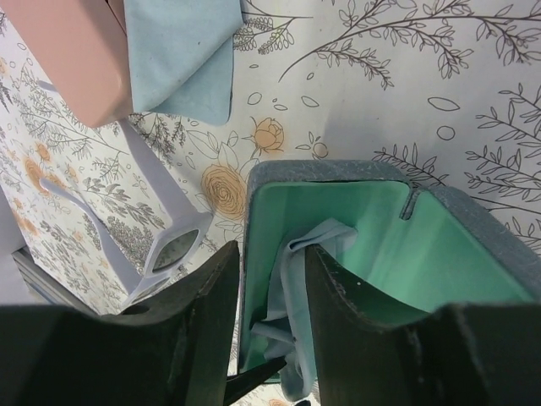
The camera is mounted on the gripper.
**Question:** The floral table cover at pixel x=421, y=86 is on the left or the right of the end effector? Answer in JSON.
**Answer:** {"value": "right"}

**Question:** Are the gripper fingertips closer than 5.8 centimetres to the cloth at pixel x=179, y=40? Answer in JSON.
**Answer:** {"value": false}

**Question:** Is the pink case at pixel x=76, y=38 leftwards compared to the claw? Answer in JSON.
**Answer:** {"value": true}

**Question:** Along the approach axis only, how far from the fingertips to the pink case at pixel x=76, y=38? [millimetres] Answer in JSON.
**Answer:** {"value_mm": 97}

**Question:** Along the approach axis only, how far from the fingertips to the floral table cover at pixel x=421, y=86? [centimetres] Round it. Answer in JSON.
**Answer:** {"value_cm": 3}

